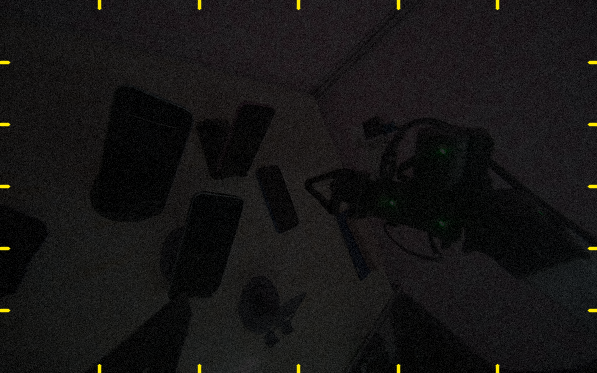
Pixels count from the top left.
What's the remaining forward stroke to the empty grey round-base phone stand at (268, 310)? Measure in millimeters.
163 millimetres more.
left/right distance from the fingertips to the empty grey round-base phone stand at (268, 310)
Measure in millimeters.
Roughly 34 millimetres left.
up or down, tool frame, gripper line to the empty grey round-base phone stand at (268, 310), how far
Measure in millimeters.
241 millimetres down relative to the gripper axis.
